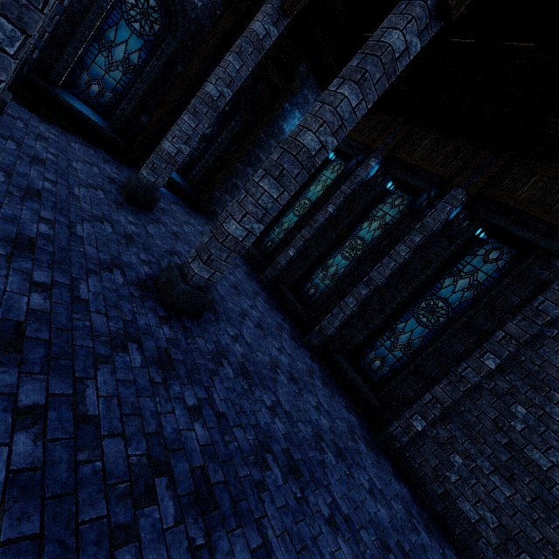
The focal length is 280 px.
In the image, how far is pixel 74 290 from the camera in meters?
3.27

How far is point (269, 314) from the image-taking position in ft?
25.8

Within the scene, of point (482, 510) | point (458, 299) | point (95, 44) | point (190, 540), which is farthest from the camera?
point (95, 44)

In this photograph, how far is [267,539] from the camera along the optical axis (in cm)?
257

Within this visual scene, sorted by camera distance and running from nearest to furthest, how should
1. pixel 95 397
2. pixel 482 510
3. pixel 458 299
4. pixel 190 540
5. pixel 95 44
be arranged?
pixel 190 540, pixel 95 397, pixel 482 510, pixel 458 299, pixel 95 44

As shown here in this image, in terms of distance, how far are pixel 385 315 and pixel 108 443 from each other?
657 centimetres

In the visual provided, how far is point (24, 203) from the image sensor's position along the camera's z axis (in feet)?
12.6

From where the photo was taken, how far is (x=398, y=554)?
3.75 metres

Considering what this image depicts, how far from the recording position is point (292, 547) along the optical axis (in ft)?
8.82

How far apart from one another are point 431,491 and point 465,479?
0.71 m

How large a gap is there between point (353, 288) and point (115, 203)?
6419mm

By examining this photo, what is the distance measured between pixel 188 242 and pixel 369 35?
9.56 meters

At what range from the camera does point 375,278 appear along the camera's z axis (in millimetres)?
7609

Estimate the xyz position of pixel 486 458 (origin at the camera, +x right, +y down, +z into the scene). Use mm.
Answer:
(3873, 3351, 5219)

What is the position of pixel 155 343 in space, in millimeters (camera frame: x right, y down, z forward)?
(-1571, 816, 3553)

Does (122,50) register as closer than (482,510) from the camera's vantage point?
No

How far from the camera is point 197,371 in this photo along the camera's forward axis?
371 cm

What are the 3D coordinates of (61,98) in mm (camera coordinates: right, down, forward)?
(-5960, -4957, 7645)

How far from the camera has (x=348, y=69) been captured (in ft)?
12.7

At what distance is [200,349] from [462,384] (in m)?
5.31

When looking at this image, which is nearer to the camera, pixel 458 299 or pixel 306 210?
pixel 458 299

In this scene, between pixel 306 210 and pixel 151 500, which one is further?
pixel 306 210

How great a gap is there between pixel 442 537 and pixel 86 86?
1387cm
